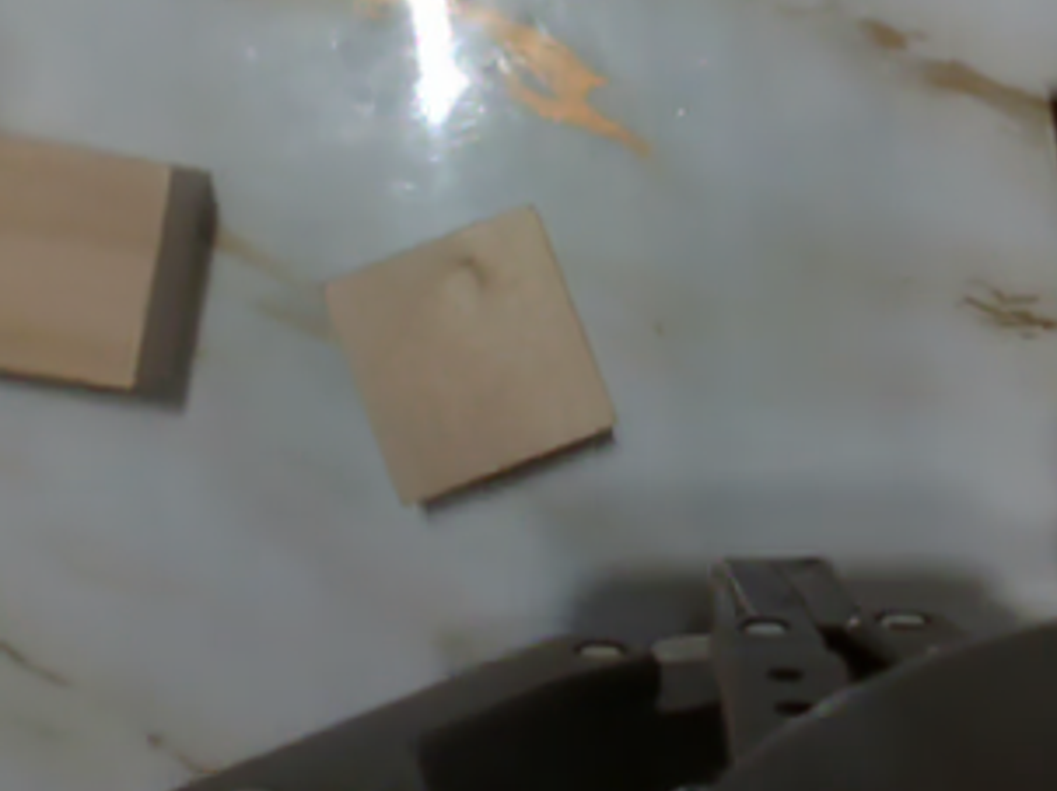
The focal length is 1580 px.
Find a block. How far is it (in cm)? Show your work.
Position in the image: (456, 316)
Edges: (427, 246), (510, 466)
Span in pixels = √((510 − 427)² + (466 − 246)²) = 235 px
Actual span ≈ 4.9 cm
Distance = focal length × actual span / span in pixels = 1580 × 4.9 / 235 = 32.9 cm
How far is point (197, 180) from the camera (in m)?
0.362
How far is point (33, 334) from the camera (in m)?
0.327
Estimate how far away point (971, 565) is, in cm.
37.5
